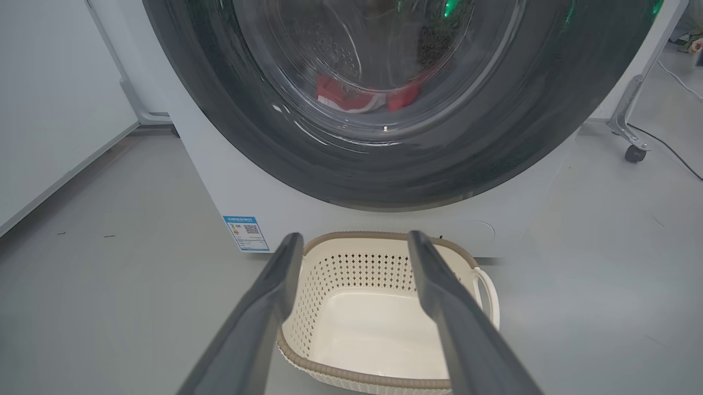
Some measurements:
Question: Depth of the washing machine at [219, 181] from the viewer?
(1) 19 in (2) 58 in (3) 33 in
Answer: 1

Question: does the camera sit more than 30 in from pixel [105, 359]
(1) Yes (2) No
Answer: 2

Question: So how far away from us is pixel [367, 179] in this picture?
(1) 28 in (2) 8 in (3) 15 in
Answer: 3

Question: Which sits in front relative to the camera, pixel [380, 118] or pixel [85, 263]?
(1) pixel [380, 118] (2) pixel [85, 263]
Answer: 1

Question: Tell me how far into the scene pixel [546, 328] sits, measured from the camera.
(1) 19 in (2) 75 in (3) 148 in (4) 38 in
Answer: 1

